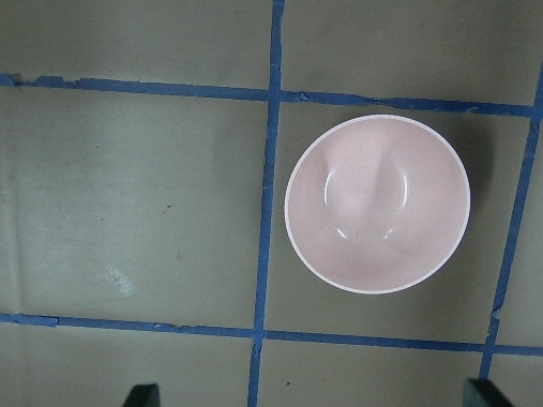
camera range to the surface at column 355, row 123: 16.1 in
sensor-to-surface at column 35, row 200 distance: 18.7 in
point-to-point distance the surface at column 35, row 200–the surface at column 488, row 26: 17.3 in
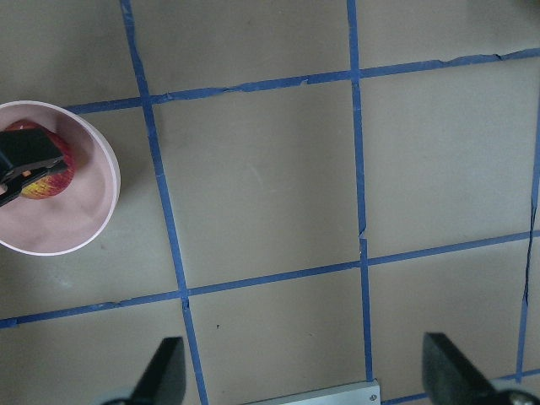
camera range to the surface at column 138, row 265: 18.8 in
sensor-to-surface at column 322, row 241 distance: 19.6 in
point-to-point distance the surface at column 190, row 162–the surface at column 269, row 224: 4.8 in
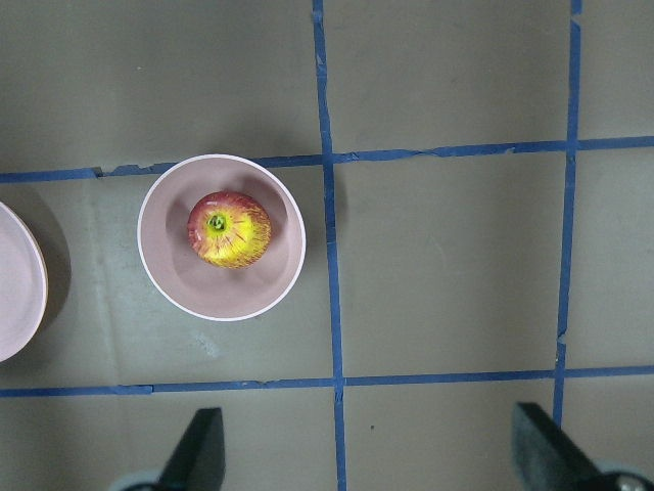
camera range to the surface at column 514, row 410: 20.3 in
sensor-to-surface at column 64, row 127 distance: 18.4 in
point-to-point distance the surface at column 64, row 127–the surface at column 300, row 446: 16.5 in
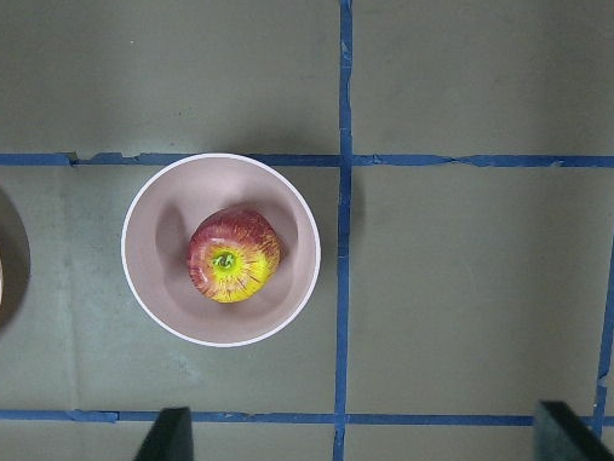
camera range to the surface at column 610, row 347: 19.6 in
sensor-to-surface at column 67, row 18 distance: 17.9 in
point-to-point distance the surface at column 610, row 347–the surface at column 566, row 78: 9.6 in
